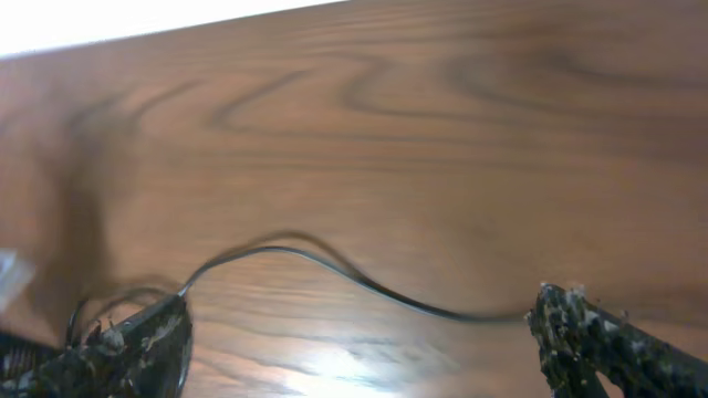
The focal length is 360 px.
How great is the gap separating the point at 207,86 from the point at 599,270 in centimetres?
38.0

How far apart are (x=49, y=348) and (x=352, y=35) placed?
45.6 cm

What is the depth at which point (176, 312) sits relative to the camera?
0.091 metres

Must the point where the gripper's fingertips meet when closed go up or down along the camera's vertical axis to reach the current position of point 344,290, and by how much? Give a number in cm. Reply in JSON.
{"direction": "down", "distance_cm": 4.3}

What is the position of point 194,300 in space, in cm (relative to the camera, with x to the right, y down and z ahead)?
(-15.0, 9.8, 34.2)

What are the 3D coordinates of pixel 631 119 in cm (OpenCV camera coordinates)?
(20.5, -5.7, 26.0)

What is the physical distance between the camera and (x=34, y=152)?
0.423 m

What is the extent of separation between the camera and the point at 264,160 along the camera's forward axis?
1.106 ft

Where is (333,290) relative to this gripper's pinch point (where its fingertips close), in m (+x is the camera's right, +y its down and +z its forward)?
(-0.014, 0.044, 0.211)

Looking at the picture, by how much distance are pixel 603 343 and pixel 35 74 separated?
59.7cm

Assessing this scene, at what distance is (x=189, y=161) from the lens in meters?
0.360

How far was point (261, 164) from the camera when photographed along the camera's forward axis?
338mm

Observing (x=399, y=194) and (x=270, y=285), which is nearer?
(x=399, y=194)

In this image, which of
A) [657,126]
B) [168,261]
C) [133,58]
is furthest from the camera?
[133,58]

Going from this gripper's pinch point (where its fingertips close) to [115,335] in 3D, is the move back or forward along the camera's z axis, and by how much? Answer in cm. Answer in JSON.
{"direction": "back", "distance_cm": 2.4}

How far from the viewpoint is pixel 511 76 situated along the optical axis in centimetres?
28.6

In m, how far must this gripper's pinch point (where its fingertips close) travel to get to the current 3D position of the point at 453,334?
0.211

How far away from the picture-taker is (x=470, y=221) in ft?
0.926

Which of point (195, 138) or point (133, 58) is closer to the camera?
point (195, 138)

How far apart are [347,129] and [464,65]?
111mm

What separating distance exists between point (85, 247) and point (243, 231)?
196 mm

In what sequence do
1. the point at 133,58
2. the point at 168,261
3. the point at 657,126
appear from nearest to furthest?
the point at 657,126, the point at 168,261, the point at 133,58

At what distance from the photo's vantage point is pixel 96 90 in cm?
40.6

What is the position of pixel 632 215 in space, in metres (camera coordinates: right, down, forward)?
(0.201, 0.013, 0.253)

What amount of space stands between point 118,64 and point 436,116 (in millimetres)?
358

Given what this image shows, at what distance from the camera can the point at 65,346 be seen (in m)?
0.379
